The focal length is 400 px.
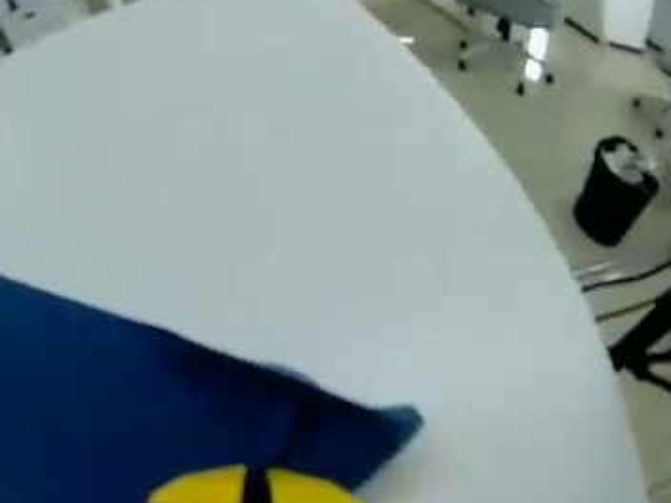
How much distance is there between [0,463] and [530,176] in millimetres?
1637

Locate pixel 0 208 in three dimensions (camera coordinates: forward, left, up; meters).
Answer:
(0.261, 0.290, 0.045)

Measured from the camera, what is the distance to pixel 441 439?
15.7 cm

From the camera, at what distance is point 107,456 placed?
0.469 ft

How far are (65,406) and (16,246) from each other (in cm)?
15.5

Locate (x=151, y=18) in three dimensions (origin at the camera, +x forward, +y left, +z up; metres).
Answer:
(0.549, 0.288, 0.412)

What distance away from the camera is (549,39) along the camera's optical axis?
241.5 centimetres

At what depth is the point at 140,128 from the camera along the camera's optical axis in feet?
1.026

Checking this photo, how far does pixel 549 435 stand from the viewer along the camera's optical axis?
6.07 inches

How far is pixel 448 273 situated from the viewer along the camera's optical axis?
210 mm

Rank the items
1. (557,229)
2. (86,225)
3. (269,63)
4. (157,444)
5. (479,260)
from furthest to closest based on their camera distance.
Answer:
1. (557,229)
2. (269,63)
3. (86,225)
4. (479,260)
5. (157,444)

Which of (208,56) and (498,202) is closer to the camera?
(498,202)

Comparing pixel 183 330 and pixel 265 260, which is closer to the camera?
pixel 183 330

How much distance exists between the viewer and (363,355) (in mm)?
182

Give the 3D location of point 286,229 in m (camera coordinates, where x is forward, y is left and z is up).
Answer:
(0.230, 0.028, 0.013)

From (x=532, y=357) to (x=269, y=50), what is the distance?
38.4 centimetres

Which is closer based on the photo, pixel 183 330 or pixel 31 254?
pixel 183 330

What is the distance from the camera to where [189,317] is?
0.194 m

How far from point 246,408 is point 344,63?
0.330 metres

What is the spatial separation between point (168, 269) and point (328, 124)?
0.535ft

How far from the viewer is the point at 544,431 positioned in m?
0.155

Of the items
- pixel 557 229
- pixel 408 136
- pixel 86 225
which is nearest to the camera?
pixel 86 225

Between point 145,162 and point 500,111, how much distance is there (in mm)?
1783
